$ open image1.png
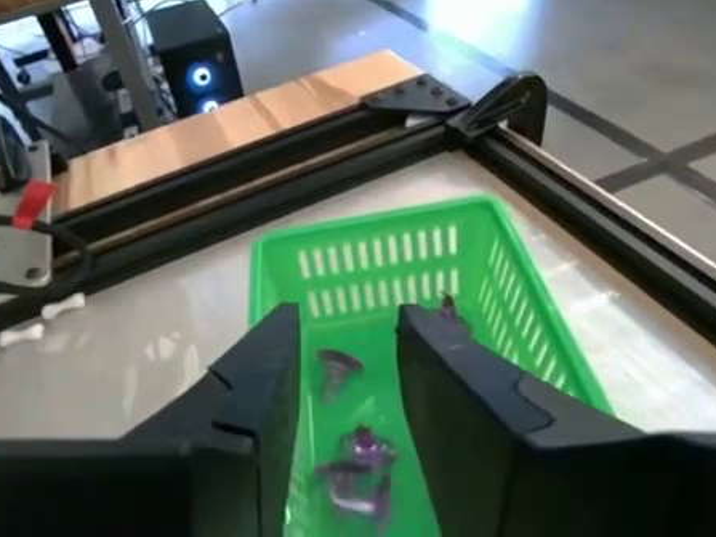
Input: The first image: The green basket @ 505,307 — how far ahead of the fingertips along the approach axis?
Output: 10.1cm
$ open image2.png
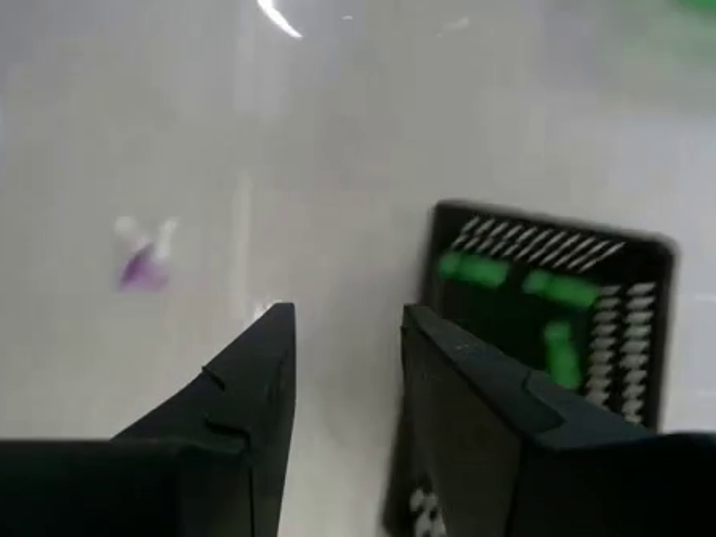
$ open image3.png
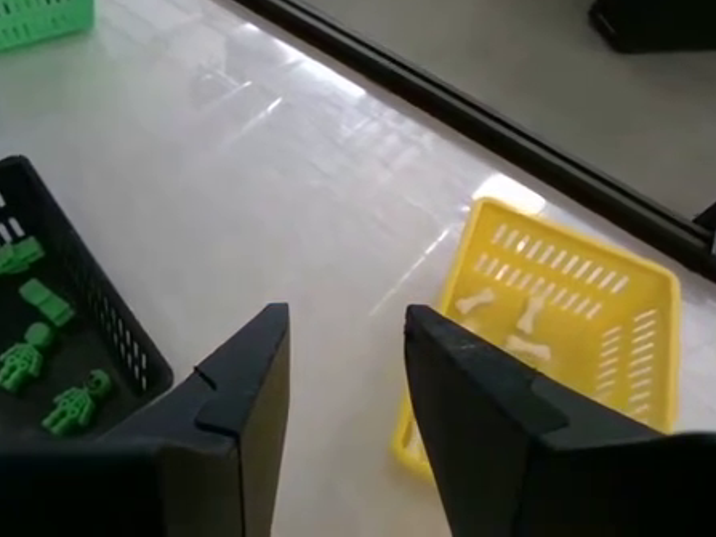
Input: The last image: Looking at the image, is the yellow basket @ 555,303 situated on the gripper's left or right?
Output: right
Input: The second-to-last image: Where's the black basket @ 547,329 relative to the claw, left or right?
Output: right
